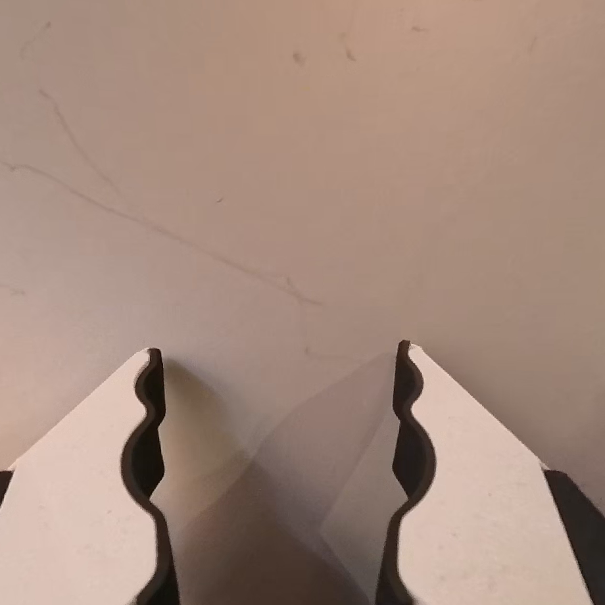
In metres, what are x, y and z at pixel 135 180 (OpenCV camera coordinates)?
(-0.053, -0.036, 0.175)

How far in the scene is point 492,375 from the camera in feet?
0.501

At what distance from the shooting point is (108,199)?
6.81 inches

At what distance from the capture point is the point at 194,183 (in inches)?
6.88

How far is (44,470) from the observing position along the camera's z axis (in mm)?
85

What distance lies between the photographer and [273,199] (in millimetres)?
173

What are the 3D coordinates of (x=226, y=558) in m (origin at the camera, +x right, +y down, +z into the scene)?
(-0.021, 0.071, 0.134)

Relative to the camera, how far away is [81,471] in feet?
0.278

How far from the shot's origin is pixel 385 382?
0.152 meters

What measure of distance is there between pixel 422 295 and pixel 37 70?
146 millimetres

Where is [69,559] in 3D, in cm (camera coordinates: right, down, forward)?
(-3.3, 3.6, 6.7)

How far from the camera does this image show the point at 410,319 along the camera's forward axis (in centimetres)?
15.9

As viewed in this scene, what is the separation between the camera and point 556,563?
7.0cm
